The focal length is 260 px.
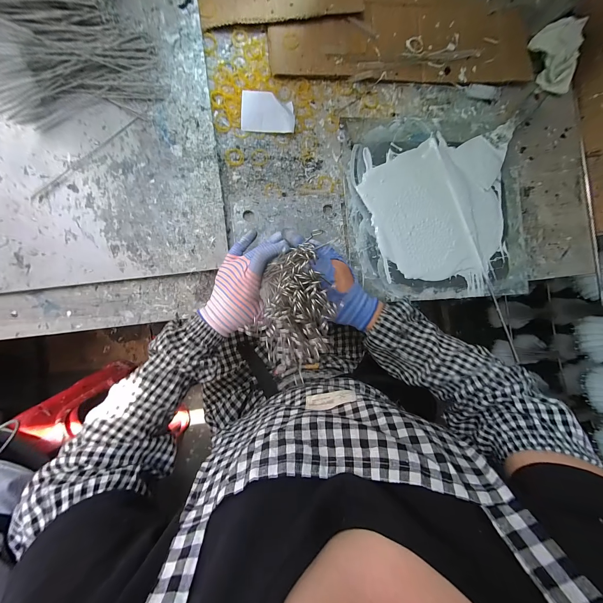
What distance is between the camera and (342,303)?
36.3 centimetres

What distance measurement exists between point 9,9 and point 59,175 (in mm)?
218

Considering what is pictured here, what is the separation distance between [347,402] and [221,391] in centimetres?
30.6

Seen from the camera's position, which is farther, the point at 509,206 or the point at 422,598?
the point at 509,206

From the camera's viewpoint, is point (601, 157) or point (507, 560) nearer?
point (507, 560)

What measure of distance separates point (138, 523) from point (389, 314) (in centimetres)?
35.9

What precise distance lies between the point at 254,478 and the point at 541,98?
0.745 m

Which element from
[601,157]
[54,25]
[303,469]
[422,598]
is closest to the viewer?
[422,598]

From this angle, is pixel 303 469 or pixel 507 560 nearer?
pixel 507 560

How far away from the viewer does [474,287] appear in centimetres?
48.2

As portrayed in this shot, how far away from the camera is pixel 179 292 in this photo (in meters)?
0.432

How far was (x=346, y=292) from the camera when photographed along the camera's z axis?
1.189 feet

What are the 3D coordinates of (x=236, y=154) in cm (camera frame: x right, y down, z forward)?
(-11.3, -25.6, 44.5)

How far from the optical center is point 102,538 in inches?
8.49

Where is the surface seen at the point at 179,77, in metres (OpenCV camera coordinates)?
(-0.201, -0.368, 0.420)

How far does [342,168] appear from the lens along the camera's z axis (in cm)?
46.1

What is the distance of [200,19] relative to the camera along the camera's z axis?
426 millimetres

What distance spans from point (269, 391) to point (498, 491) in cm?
33.5

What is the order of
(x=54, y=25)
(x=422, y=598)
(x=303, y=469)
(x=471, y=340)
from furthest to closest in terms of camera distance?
1. (x=471, y=340)
2. (x=54, y=25)
3. (x=303, y=469)
4. (x=422, y=598)

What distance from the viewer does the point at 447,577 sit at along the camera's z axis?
0.502 ft

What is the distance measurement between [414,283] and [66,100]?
2.105ft

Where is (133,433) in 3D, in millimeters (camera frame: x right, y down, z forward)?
(-196, 154, 299)

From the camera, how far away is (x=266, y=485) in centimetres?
20.7
